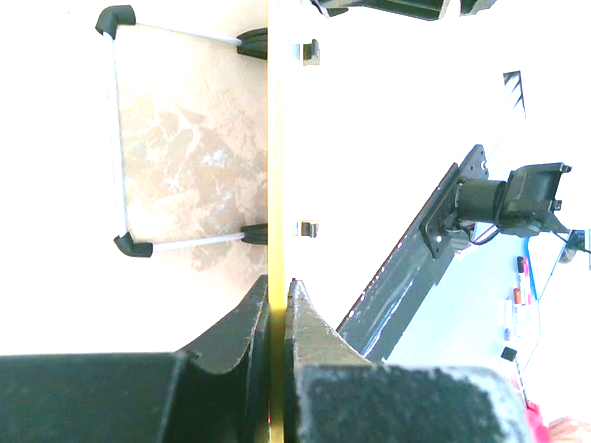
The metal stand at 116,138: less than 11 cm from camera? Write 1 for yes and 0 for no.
0
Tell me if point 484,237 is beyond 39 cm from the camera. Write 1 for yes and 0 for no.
1
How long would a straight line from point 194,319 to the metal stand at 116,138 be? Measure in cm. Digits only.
14.7
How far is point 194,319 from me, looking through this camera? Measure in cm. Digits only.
28.7
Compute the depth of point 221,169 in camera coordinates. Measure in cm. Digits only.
28.4
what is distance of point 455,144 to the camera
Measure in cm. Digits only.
53.8
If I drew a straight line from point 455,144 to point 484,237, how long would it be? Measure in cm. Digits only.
16.1
